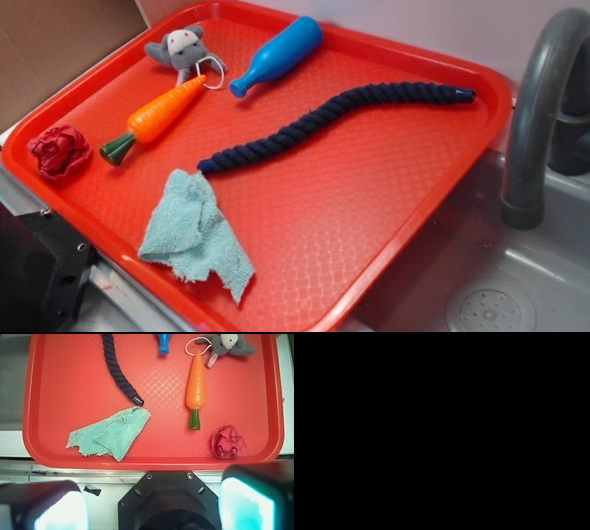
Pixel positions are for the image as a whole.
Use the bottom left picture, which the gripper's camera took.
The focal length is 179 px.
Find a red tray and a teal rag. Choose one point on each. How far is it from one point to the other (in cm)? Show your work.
Red tray: at (28, 395), depth ≈ 26.6 cm
Teal rag: at (110, 435), depth ≈ 26.3 cm
Gap across the image ≈ 14.4 cm
Depth gap = 26.6 − 26.3 = 0.3 cm
Straight-line distance = √(gap across the image² + depth gap²) = √(14.4² + 0.3²) = 14.4 cm
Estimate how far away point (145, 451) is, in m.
0.28
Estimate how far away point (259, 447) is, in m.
0.28
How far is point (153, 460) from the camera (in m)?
0.27
